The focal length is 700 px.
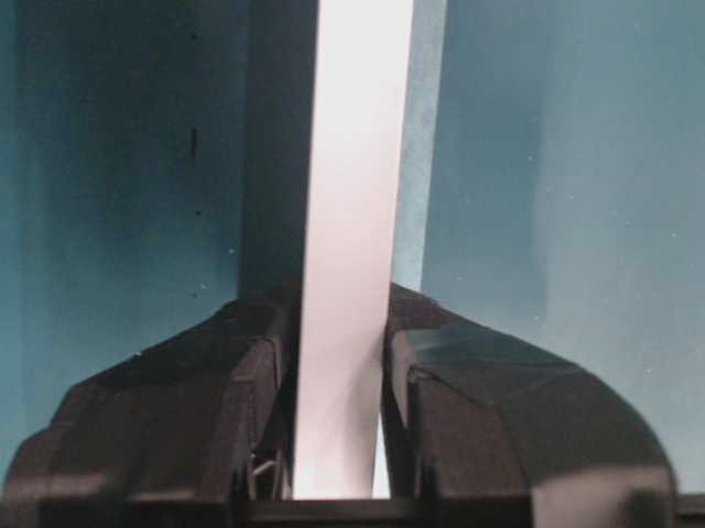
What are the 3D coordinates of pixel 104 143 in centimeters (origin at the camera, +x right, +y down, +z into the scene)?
(-4.7, -2.3, 13.9)

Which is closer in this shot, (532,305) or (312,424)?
(312,424)

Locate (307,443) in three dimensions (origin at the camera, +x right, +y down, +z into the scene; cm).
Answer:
(-0.5, 3.1, 11.8)

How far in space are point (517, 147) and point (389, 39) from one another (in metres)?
0.053

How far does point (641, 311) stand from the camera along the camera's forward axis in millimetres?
158

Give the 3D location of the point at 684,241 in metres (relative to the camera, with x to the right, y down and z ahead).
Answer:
(0.077, -0.004, 0.155)

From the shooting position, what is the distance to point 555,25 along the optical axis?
14.4 cm

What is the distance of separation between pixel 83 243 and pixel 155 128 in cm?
2.8

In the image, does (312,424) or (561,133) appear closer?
(312,424)

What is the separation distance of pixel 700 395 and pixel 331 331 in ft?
0.328

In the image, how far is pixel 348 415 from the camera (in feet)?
0.389

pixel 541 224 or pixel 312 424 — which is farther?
pixel 541 224

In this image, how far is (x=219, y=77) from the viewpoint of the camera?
13.8 cm

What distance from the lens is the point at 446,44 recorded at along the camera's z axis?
0.466ft

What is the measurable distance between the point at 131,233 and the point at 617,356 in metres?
0.111

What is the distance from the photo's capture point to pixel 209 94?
0.138 meters

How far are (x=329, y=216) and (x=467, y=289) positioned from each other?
0.055m

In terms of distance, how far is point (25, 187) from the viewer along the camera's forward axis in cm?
14.1

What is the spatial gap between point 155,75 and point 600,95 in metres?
0.092

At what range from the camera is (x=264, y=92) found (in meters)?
0.133

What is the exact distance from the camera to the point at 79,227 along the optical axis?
0.142m
